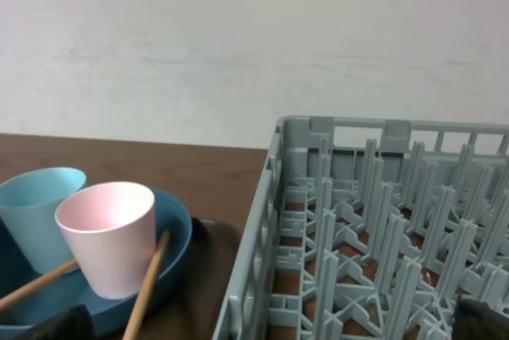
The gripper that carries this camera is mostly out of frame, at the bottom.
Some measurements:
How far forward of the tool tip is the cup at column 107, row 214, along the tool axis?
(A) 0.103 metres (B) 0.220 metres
B

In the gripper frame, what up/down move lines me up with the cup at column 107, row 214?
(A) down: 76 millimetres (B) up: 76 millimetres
A

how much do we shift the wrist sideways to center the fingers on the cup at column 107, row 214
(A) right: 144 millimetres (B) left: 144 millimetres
B

